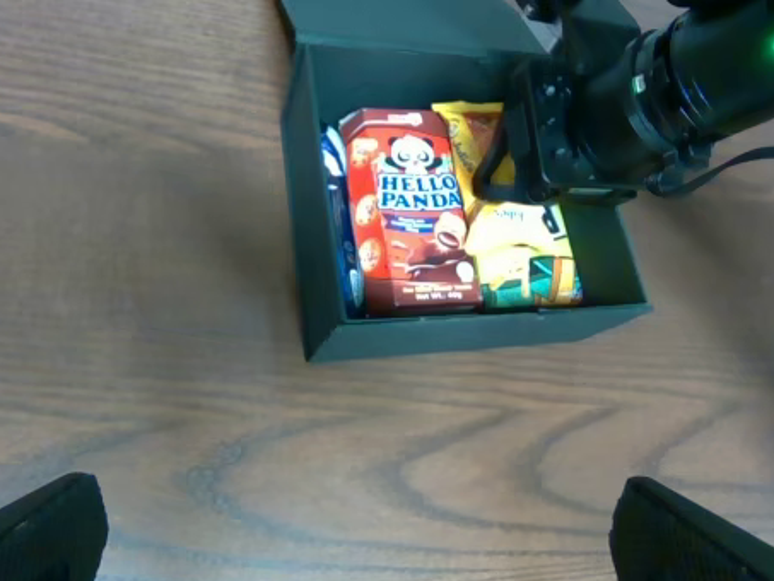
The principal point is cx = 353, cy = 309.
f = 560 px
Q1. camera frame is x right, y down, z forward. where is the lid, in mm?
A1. [77, -202, 395]

